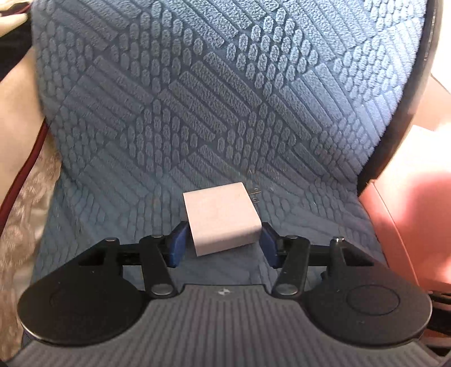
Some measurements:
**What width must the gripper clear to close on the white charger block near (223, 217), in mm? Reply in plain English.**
The real width of the white charger block near (223, 217) is roughly 48 millimeters.

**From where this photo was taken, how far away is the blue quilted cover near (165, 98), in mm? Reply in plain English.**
The blue quilted cover near (165, 98) lies at roughly 159 millimeters from the camera.

